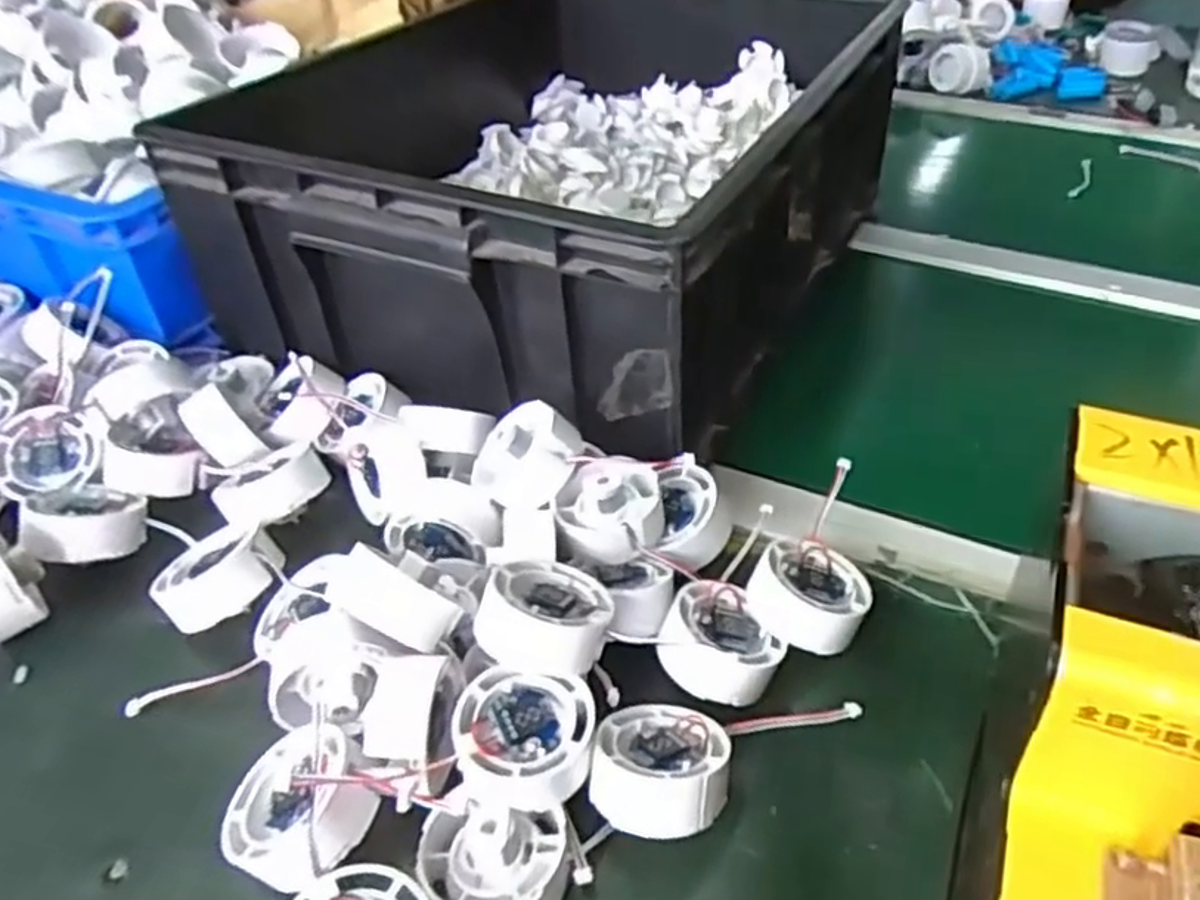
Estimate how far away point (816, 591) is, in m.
0.413
